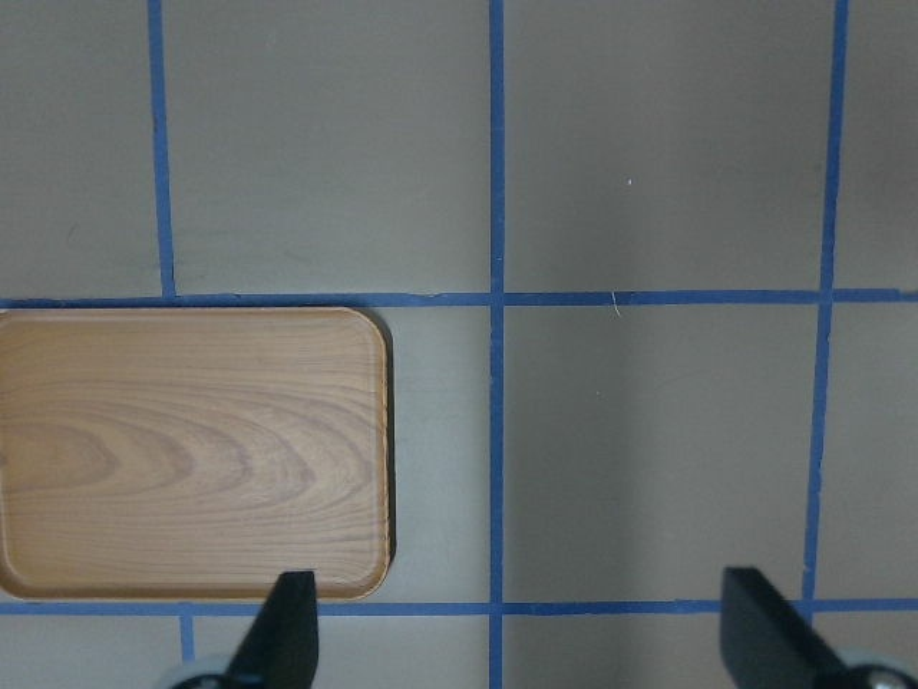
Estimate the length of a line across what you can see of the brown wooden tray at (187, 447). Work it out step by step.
Physical size ≈ 22.3 cm
Edge pixels: (196, 310), (196, 599)
Size in the image = 599 − 310 = 289 px
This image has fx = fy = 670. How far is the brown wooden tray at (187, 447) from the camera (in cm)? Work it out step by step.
Depth = focal length × physical size ÷ size in the image = 670 × 22.3 ÷ 289 = 51.7 cm
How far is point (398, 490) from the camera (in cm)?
50.6
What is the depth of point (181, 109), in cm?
47.7
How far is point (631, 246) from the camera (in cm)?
48.6
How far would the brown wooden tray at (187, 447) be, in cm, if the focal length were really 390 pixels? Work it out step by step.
Depth = focal length × physical size ÷ size in the image = 390 × 22.3 ÷ 289 = 30.1 cm
